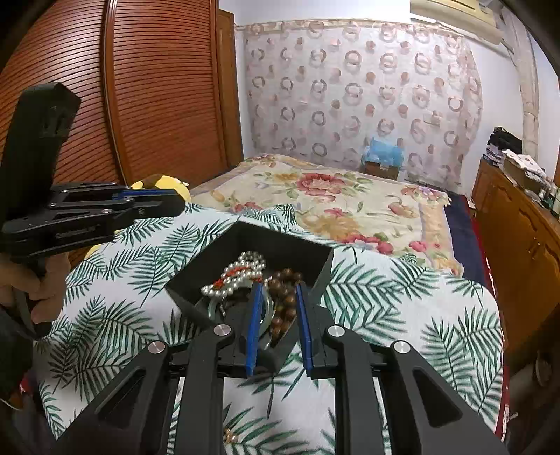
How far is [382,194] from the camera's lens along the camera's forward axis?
1.055m

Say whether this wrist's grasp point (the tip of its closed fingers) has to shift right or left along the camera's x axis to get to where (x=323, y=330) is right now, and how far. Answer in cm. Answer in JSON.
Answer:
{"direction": "right", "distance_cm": 1.8}

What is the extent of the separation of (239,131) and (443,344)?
243.4 cm

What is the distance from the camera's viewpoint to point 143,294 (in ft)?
0.810

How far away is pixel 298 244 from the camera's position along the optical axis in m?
0.238

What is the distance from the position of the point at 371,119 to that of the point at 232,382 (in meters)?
2.068

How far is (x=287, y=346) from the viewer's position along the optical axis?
0.531 feet

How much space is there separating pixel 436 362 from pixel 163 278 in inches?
13.95

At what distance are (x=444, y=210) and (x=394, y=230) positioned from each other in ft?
1.476

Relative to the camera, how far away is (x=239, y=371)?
0.064 metres

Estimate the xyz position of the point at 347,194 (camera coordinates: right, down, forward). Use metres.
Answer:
(0.351, -0.209, 1.052)

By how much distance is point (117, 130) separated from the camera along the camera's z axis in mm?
648

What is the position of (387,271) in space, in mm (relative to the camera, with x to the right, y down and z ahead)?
(141, 46, 252)

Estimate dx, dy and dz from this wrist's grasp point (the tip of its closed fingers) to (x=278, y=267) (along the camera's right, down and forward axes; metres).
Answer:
(-0.002, 0.003, 0.137)

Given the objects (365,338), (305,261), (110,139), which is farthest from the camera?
(110,139)

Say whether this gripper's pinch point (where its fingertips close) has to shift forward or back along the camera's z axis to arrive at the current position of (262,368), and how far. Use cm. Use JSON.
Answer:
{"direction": "forward", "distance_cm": 4.5}

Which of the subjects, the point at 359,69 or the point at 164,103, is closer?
the point at 164,103

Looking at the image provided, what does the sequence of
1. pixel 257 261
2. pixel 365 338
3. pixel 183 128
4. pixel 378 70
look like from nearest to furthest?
pixel 365 338
pixel 257 261
pixel 183 128
pixel 378 70

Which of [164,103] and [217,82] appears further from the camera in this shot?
[217,82]

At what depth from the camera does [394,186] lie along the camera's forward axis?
1119 mm

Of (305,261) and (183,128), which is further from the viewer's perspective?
(183,128)

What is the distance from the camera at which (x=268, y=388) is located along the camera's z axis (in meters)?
0.158

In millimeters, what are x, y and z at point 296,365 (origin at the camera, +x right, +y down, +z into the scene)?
(17, 121, 175)

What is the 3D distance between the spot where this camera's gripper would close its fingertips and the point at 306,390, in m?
0.106

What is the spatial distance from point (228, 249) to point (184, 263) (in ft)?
0.282

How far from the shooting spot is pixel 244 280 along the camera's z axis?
228 millimetres

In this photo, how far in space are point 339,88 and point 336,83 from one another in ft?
0.157
